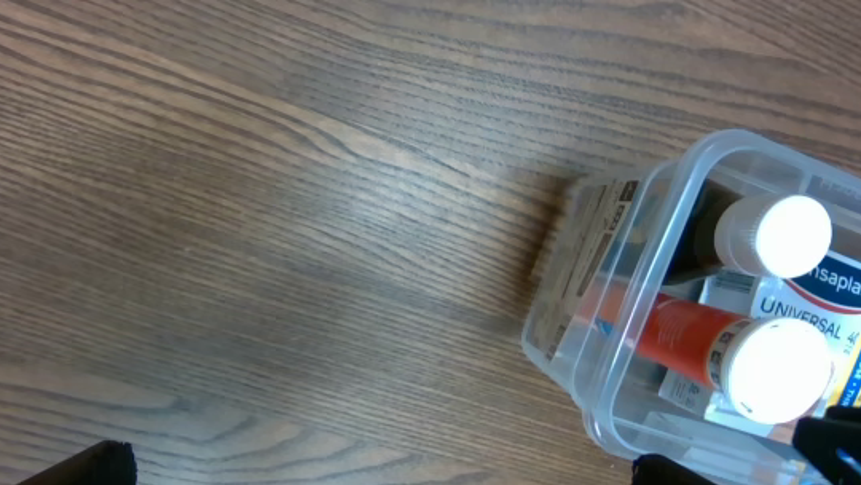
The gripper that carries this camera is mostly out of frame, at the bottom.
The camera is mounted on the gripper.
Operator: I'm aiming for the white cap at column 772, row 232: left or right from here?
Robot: right
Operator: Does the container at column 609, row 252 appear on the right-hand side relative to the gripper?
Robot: yep
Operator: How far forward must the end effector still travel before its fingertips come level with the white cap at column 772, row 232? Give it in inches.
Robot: about 3.9 in
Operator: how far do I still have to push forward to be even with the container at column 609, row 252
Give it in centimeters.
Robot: about 13.5 cm
